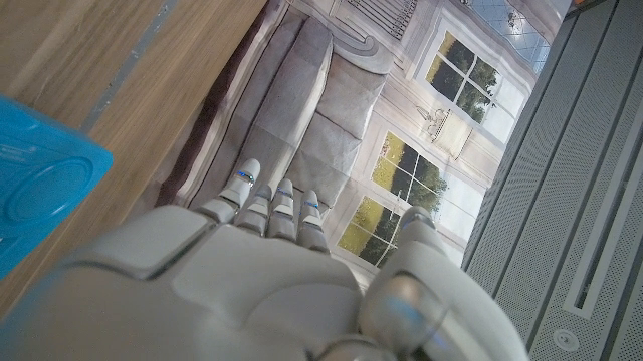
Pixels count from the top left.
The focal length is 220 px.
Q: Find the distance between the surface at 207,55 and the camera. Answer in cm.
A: 42.0
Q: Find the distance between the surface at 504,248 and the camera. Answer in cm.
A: 118.9
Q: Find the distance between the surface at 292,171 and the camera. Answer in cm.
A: 56.6
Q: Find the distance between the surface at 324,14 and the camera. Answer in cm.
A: 57.5
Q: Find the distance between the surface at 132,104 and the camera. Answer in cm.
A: 30.2
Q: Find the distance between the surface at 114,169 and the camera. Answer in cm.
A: 34.7
